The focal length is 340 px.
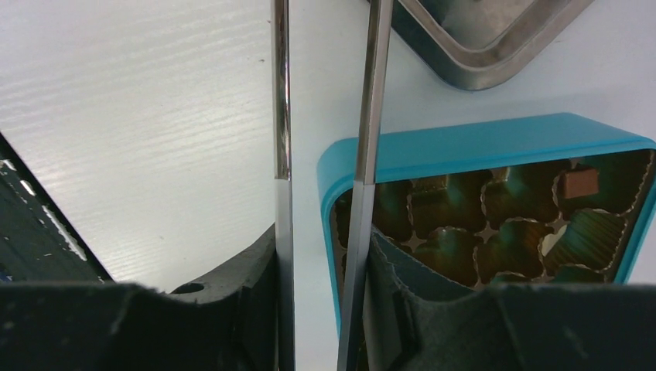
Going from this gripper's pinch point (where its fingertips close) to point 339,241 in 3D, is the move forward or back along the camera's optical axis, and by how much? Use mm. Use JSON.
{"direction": "forward", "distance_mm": 35}

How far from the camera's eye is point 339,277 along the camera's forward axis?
193mm

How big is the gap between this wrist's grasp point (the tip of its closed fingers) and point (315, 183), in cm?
7.9

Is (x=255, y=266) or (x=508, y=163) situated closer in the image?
(x=255, y=266)

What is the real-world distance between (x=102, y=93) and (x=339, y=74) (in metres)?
0.137

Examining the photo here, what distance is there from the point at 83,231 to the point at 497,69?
28.7 centimetres

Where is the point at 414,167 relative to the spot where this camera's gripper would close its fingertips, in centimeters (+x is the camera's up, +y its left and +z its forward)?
(2.6, -4.5, 1.6)

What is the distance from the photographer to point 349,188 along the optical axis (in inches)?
6.44

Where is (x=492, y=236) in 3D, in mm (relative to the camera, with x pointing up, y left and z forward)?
(-30, -102, 205)

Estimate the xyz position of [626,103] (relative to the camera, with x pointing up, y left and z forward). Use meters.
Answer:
(0.054, -0.194, 0.215)

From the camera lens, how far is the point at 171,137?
0.205 meters

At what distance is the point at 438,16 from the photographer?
0.602 ft

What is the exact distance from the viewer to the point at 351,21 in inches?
7.19

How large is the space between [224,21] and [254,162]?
3.26 inches

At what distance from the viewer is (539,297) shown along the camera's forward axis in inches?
1.31

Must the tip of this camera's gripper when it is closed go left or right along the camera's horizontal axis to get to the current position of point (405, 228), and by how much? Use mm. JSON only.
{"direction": "right", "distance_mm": 48}

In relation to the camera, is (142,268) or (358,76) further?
(142,268)

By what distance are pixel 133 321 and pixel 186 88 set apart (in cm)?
18.4

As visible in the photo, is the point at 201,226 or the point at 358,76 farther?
the point at 201,226

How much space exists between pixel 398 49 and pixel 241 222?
152 millimetres

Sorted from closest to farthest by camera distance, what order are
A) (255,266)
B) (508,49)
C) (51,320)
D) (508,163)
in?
(51,320)
(255,266)
(508,163)
(508,49)

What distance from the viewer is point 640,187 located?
18.4 centimetres

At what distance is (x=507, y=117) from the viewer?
0.214 metres

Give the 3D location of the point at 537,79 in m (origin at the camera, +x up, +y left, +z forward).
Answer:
(0.066, -0.130, 0.204)

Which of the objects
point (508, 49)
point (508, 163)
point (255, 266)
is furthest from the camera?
point (508, 49)

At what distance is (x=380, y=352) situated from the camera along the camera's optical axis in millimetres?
85

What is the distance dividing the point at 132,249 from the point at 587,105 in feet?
1.065
